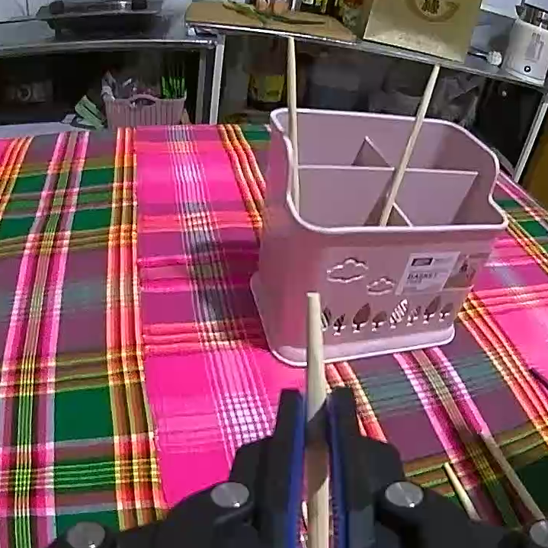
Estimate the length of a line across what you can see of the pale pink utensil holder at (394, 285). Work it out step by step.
Real span ≈ 17.3 cm
Opposite edges: (367, 355), (393, 116)
Span in the image = √((393 − 367)² + (355 − 116)²) = 240 px
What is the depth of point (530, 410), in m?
0.311
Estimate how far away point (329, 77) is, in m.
1.471
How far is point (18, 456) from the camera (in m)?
0.218
